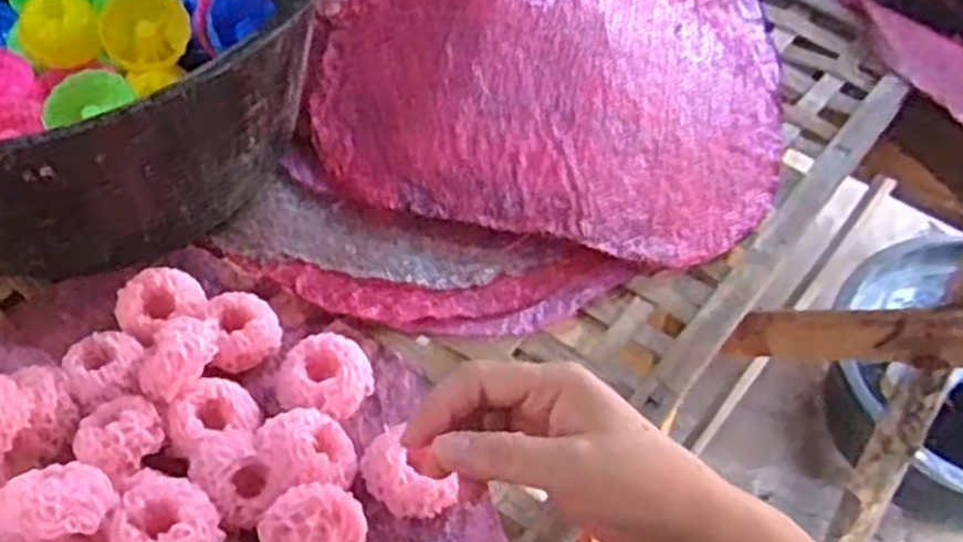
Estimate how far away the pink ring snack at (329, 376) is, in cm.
48.1
